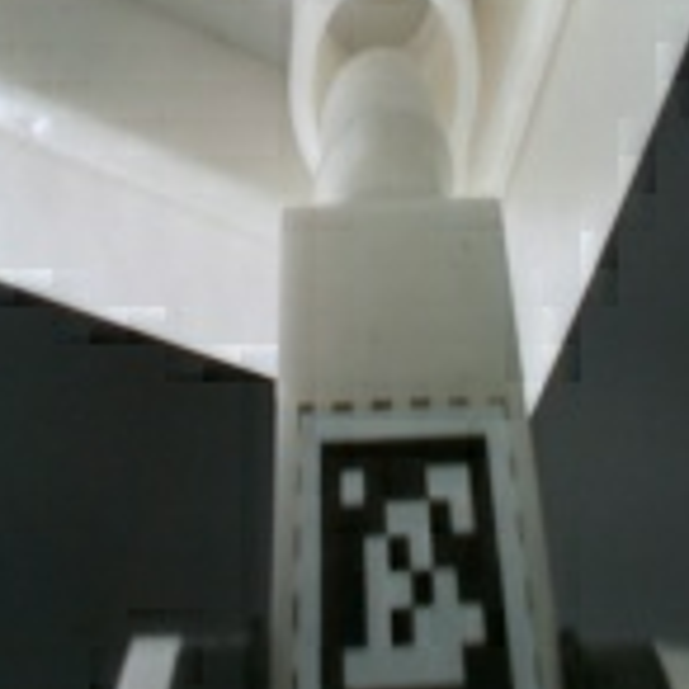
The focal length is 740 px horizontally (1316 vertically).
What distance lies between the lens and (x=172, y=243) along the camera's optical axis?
0.458 ft

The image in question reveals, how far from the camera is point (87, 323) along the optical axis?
187 millimetres

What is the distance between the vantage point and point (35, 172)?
13.3cm

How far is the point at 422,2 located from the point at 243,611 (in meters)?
0.135

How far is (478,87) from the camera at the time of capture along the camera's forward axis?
0.445 ft

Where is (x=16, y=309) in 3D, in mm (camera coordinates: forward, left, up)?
(185, 80, 5)

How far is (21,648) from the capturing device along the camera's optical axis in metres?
0.245

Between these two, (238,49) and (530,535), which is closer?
(530,535)

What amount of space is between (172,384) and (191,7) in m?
0.067

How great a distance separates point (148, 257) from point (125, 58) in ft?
0.069

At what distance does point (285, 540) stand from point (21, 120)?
8.1 cm

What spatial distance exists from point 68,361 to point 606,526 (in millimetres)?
153

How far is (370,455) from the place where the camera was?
0.076 metres

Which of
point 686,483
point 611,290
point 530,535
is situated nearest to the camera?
point 530,535

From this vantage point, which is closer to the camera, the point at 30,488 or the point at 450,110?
the point at 450,110

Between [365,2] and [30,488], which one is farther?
[30,488]

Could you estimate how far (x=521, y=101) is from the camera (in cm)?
12.7

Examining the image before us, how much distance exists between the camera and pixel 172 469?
8.24 inches

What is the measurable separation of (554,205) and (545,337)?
19 mm

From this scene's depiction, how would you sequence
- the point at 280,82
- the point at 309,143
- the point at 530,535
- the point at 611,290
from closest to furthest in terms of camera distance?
the point at 530,535
the point at 309,143
the point at 280,82
the point at 611,290

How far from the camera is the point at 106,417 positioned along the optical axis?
0.659 feet

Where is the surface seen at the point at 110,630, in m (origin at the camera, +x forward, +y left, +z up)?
(0.240, 0.074, -0.051)

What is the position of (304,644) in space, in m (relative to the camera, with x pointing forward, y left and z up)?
(0.070, 0.004, -0.016)
